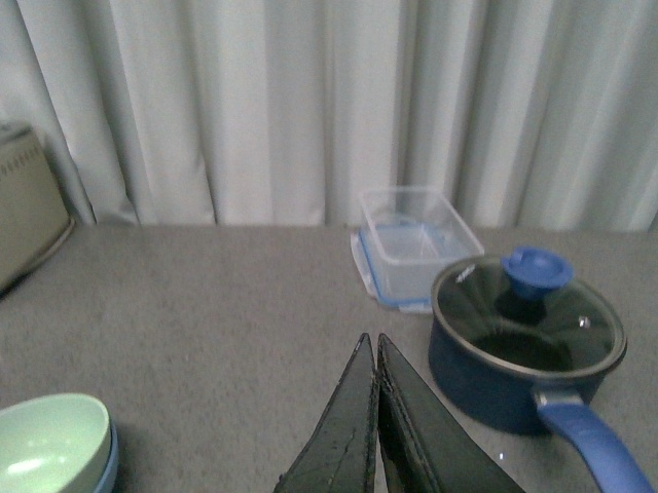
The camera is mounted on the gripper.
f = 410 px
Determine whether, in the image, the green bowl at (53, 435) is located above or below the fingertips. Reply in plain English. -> In the image, the green bowl at (53, 435) is below the fingertips.
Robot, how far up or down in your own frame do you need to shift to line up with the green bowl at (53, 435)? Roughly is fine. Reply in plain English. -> Looks like 9 in down.
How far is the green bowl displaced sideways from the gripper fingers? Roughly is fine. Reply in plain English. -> It's 9 in left.
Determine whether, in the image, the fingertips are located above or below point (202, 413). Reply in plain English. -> The fingertips appear above point (202, 413) in the image.
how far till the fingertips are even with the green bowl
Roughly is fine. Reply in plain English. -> Around 5 in to go.
